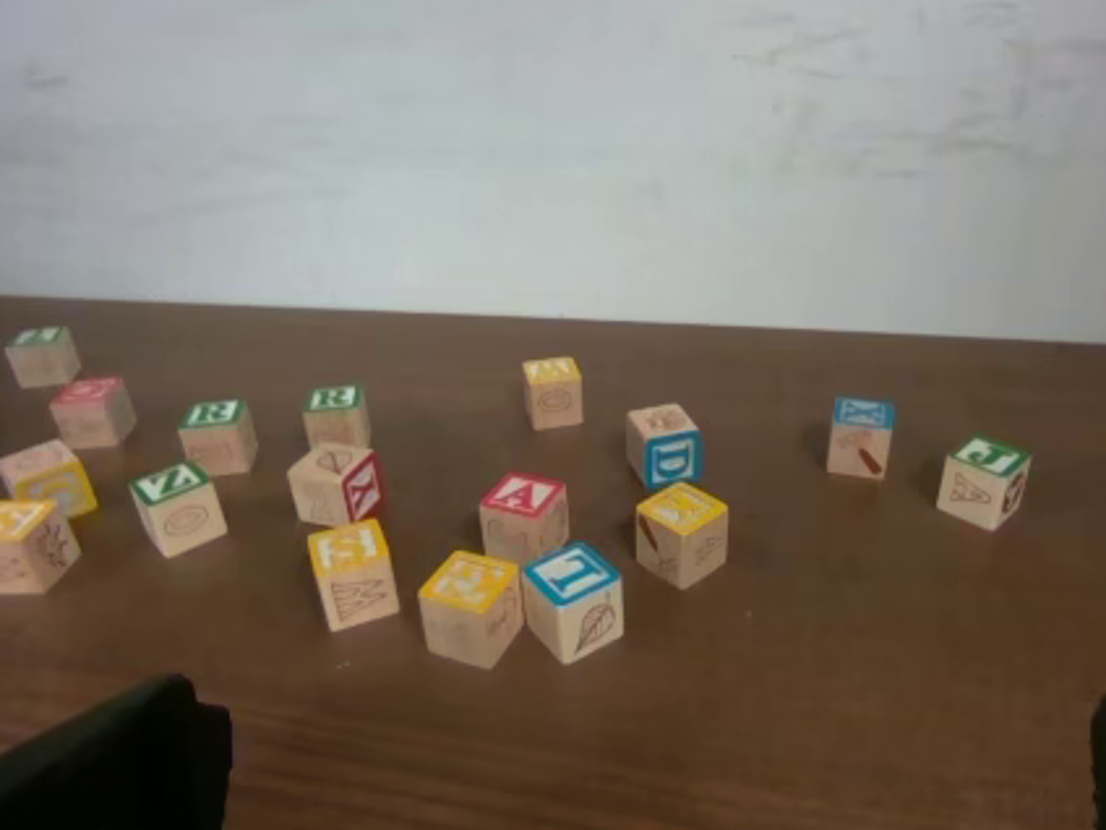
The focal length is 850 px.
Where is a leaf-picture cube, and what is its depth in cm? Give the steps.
Location: (682, 515)
Edge pixels: (683, 484), (683, 588)
Size in the image = 588 − 484 = 104 px
Real size ≈ 4.7 cm
Depth = focal length × real size ÷ size in the image = 850 × 4.7 ÷ 104 = 38.4 cm
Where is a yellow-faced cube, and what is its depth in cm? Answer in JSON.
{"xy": [19, 549], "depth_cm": 37.1}
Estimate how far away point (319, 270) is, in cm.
66.8
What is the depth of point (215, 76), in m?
0.60
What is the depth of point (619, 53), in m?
0.56
